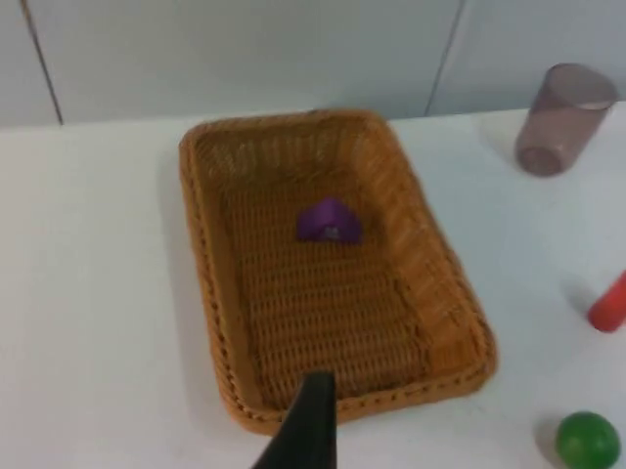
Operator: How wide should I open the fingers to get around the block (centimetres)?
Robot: 3.9 cm
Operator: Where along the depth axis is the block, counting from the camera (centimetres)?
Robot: 54.9 cm
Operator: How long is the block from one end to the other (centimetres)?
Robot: 5.9 cm
